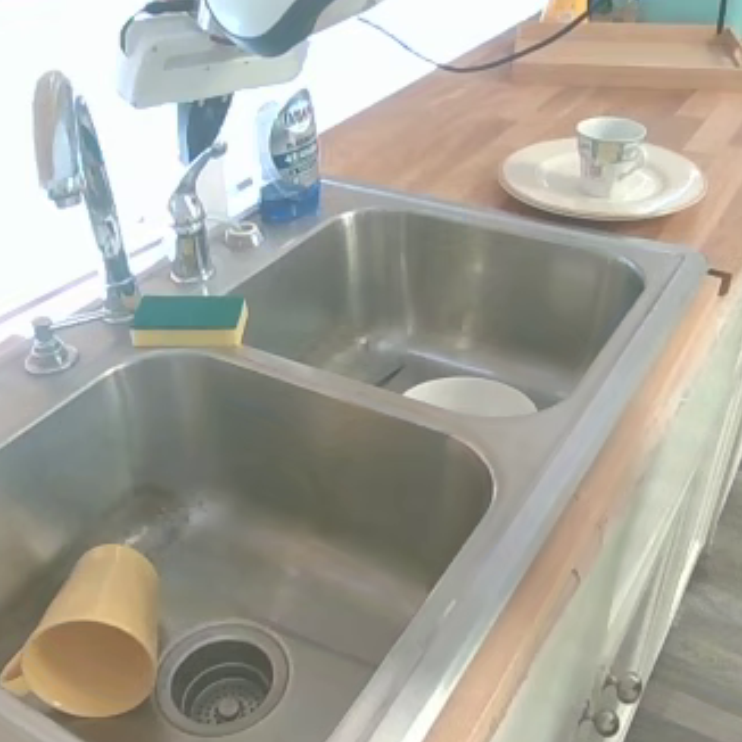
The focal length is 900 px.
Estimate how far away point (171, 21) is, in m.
0.77
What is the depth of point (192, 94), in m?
0.83
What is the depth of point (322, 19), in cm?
65.4
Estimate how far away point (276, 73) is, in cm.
88.1
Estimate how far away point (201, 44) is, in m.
0.79
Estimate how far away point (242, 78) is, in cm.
85.6
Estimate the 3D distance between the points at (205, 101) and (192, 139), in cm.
4.5
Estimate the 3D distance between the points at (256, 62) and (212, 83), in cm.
4.8
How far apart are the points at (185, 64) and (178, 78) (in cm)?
1.4
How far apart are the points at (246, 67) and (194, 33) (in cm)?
7.9
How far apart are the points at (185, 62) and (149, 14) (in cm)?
5.9
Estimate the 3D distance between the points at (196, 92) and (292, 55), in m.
0.11
